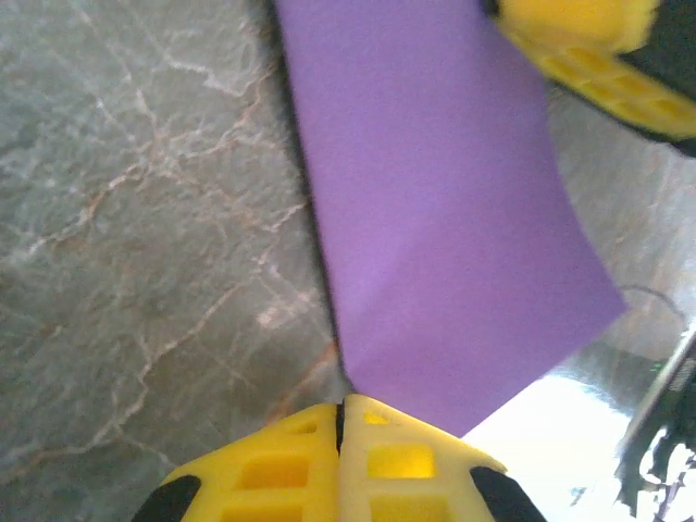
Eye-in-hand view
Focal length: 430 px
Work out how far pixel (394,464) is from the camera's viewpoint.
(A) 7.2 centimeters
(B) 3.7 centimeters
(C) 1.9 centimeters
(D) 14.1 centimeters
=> (A)
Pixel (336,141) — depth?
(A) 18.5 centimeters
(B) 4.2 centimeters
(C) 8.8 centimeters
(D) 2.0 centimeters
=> (C)
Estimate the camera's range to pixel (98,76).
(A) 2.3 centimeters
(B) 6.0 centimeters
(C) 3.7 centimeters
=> (B)
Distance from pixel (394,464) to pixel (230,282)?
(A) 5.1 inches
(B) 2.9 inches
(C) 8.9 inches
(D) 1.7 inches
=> (D)
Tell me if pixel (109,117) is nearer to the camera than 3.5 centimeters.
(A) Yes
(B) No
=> (B)
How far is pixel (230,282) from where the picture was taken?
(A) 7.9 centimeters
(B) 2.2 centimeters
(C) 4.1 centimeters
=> (A)
